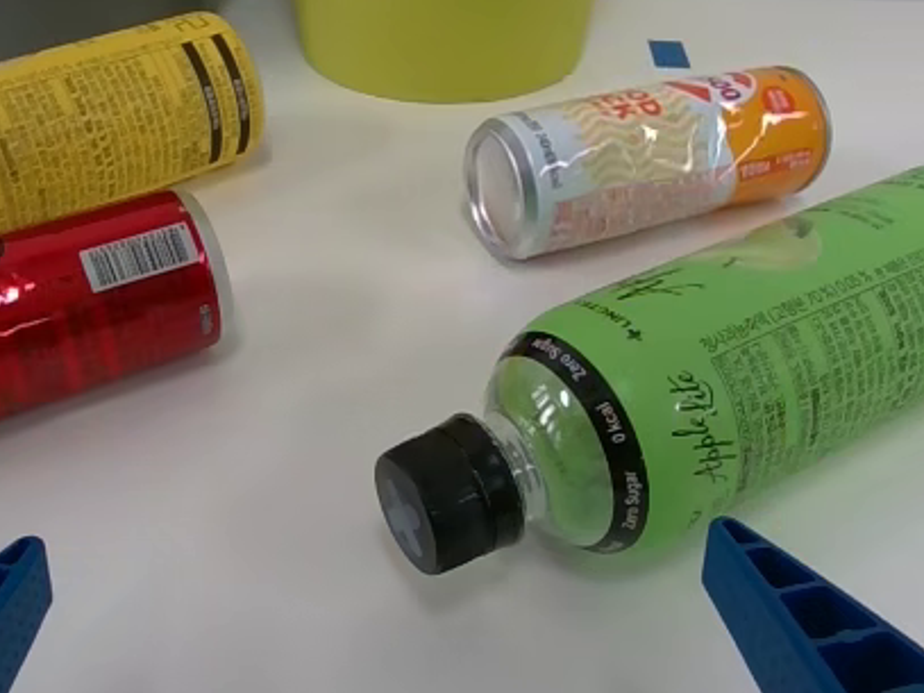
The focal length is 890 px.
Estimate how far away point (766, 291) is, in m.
0.216
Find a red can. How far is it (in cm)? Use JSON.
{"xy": [28, 316], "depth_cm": 24.4}
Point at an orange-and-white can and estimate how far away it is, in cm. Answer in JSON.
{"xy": [645, 157], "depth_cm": 31.4}
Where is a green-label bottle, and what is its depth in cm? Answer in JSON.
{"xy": [709, 385], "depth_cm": 19.9}
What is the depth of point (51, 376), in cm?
25.3
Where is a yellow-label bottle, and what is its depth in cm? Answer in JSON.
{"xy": [44, 137], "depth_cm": 32.2}
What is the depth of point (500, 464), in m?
0.198
